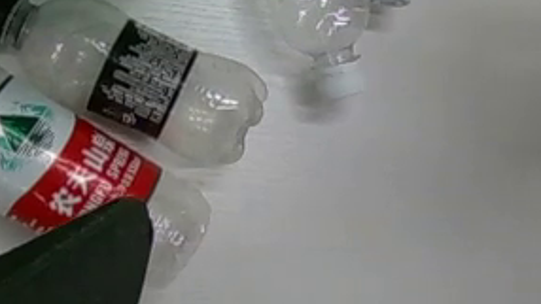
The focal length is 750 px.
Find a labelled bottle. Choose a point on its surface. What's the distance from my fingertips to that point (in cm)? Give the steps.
Where the fingertips would meet: pixel (350, 217), depth ~ 14.9 cm
Labelled bottle: pixel (99, 61), depth ~ 38.4 cm
Ahead = object depth - fingertip depth = 38.4 - 14.9 = 23.5 cm
Right of the fingertips ~ -13.9 cm
Down from the fingertips ~ -5.4 cm
Distance = sqrt(ahead**2 + right**2 + down**2) = sqrt(23.5**2 + (-13.9)**2 + (-5.4)**2) = 27.8 cm
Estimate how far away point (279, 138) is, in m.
0.481
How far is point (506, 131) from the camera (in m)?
0.560
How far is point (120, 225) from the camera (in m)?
0.135
